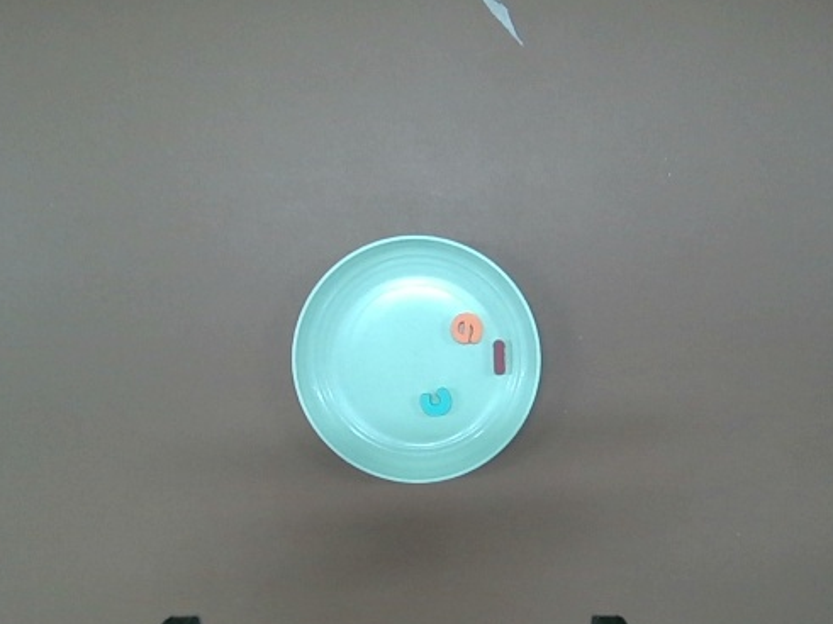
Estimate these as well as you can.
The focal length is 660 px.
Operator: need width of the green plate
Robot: about 0.196 metres
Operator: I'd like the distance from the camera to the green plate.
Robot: about 0.542 metres
